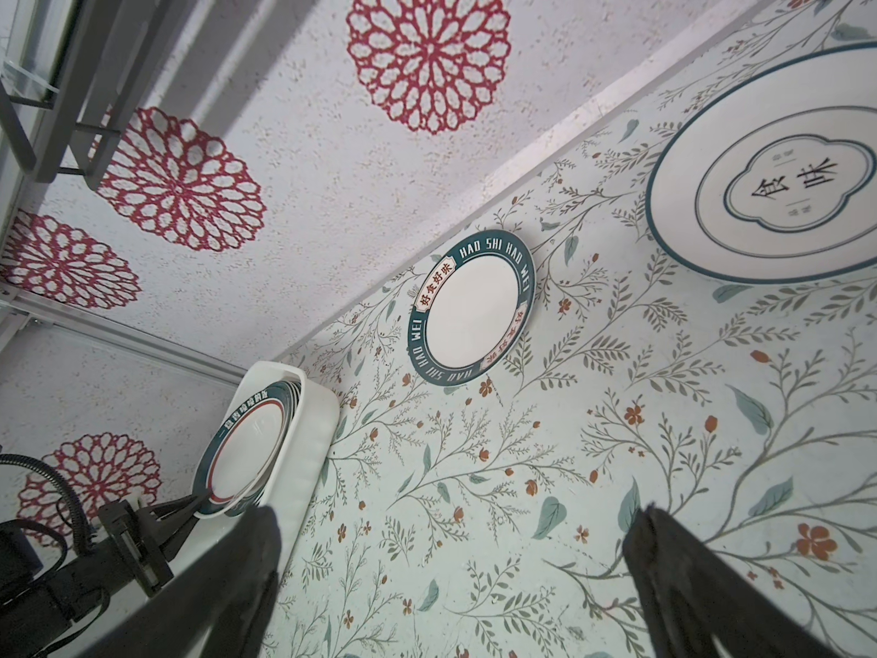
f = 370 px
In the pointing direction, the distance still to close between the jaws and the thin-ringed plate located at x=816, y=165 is 20.6 centimetres.
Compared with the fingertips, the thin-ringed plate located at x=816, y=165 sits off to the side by 24.7 centimetres right.
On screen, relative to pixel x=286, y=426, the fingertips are lower.
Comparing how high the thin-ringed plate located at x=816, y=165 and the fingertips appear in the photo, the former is higher.
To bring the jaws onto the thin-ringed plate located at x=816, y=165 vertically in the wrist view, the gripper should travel 6.3 centimetres up.
